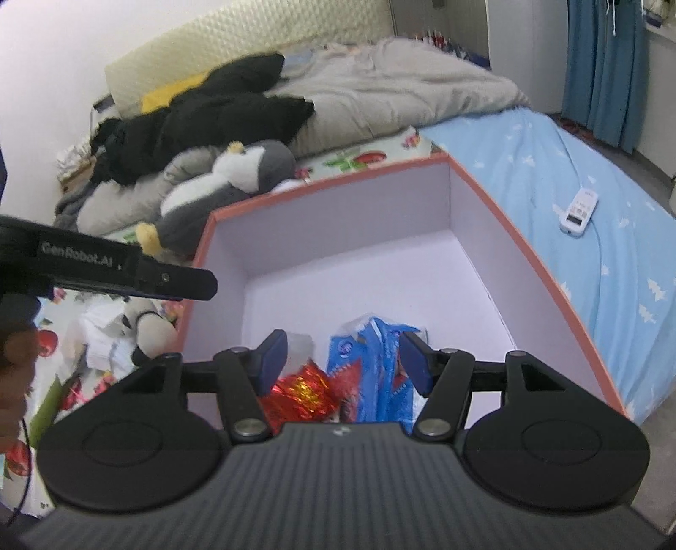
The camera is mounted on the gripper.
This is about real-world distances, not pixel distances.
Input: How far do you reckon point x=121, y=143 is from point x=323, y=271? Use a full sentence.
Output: Measured in 3D, the distance from point x=121, y=143 to point x=323, y=271 is 682 millimetres.
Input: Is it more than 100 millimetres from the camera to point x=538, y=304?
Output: yes
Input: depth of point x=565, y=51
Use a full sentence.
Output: The range from the camera to point x=565, y=51 is 1360 millimetres.
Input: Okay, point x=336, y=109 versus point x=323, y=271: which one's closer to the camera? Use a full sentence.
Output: Out of point x=336, y=109 and point x=323, y=271, closest to the camera is point x=323, y=271.
